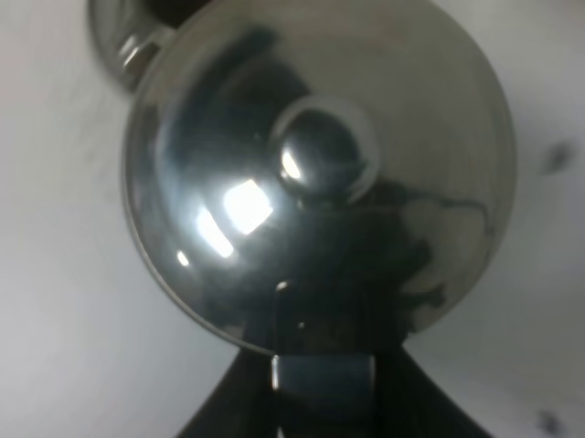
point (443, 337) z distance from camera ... 23.9 cm
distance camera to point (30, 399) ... 23.5 cm
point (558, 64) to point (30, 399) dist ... 26.7 cm
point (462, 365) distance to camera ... 23.9 cm
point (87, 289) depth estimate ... 23.8 cm
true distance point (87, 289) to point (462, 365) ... 16.3 cm
